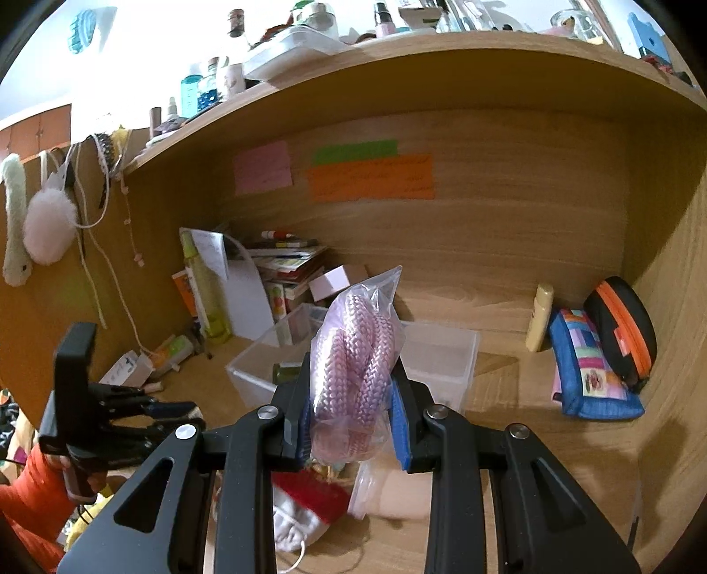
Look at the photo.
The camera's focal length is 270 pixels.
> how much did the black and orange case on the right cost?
i can't tell its price from a photo.
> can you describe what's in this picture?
a gripper is in front of a cluttered wooden desk with a curved shelf above it, a clear plastic bin, some pouches, books and sticky notes on the back panel.
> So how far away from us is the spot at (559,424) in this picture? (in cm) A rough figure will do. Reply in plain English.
22 cm, roughly.
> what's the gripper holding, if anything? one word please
rope
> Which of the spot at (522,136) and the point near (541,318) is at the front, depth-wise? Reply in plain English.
Going with the spot at (522,136).
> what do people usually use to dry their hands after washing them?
a towel
